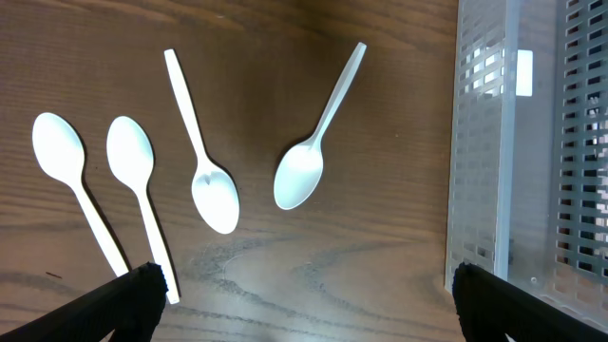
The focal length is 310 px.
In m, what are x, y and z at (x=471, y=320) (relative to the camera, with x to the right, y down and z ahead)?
(0.046, 0.042, 0.086)

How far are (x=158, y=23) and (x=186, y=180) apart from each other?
0.469 feet

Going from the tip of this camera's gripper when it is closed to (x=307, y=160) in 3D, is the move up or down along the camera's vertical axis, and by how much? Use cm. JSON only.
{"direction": "up", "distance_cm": 4.4}

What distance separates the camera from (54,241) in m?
0.263

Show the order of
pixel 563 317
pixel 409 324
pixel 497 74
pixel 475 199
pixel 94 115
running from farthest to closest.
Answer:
1. pixel 409 324
2. pixel 94 115
3. pixel 475 199
4. pixel 497 74
5. pixel 563 317

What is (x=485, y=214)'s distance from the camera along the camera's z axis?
0.752 ft

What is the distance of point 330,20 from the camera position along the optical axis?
11.27 inches

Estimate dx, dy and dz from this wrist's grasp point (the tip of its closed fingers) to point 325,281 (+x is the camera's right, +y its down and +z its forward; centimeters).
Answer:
(1.8, 6.8, 18.8)

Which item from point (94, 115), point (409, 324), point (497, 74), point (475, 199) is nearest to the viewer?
point (497, 74)

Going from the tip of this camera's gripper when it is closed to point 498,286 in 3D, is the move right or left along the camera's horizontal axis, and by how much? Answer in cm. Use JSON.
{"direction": "right", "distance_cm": 4.8}

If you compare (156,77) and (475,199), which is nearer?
(475,199)

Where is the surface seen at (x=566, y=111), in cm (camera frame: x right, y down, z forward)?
(24.7, -5.7, 29.0)

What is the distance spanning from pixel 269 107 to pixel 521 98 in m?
0.244

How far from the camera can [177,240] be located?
27.2 cm

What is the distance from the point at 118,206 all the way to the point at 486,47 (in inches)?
13.13

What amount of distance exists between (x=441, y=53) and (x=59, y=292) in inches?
16.05

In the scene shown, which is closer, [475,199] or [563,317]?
[563,317]

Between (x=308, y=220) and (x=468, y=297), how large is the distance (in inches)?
7.90

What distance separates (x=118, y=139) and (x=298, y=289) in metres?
0.208

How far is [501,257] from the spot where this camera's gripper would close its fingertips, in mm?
178

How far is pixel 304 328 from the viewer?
0.926ft

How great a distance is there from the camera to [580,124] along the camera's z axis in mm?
277

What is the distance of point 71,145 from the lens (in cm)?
26.4

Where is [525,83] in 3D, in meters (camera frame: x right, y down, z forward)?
(0.214, -0.087, 0.299)

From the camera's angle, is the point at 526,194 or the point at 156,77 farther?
the point at 526,194

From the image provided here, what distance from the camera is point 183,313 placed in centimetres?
27.3

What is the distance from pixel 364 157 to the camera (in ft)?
0.943
